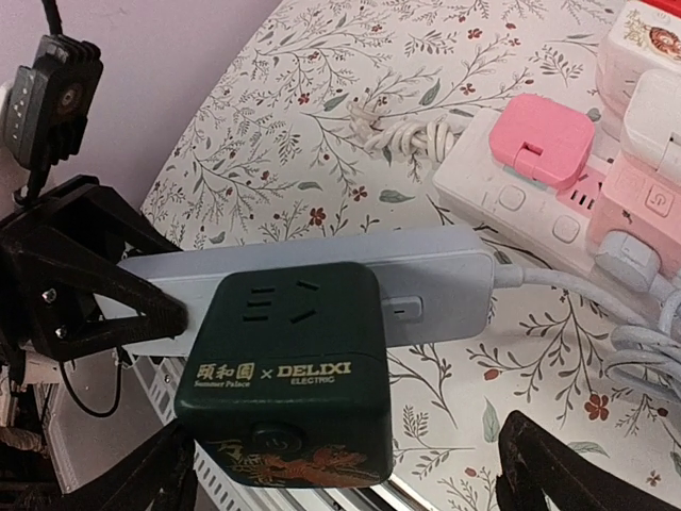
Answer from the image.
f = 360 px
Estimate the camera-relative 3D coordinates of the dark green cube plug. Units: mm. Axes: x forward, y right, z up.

(77, -13, -33)

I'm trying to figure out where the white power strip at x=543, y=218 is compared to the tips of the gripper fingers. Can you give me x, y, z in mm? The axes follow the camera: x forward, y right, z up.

(111, 125, 75)

